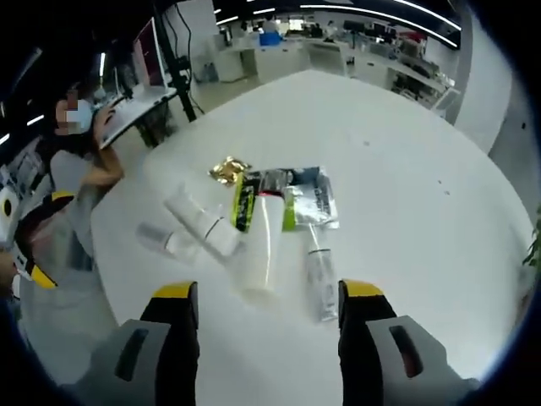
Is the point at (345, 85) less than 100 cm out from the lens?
yes

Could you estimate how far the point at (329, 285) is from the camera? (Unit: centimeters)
17.4 cm

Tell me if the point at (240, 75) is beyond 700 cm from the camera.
no

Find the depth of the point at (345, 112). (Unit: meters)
0.439 m

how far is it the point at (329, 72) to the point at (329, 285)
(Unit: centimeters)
188.2 cm

